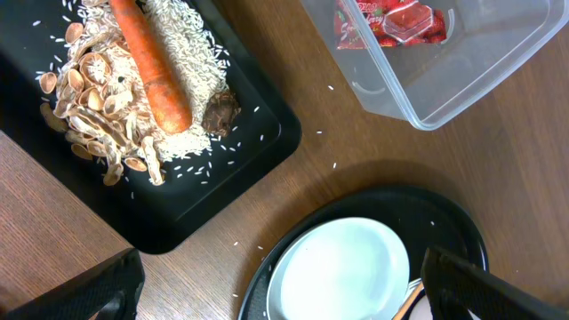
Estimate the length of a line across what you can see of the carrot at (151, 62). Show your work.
Real size: about 2.4 cm
Opposite edges: (138, 69), (165, 57)
Size in the image = sqrt((165 - 138)^2 + (69 - 57)^2) = 30 px
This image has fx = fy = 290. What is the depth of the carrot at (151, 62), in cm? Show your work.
Depth = focal length * real size / size in the image = 290 * 2.4 / 30 = 23.2 cm
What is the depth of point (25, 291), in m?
0.28
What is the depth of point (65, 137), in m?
0.25
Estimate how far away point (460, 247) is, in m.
0.41
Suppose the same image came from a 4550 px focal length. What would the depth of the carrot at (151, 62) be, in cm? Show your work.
Depth = focal length * real size / size in the image = 4550 * 2.4 / 30 = 364.0 cm
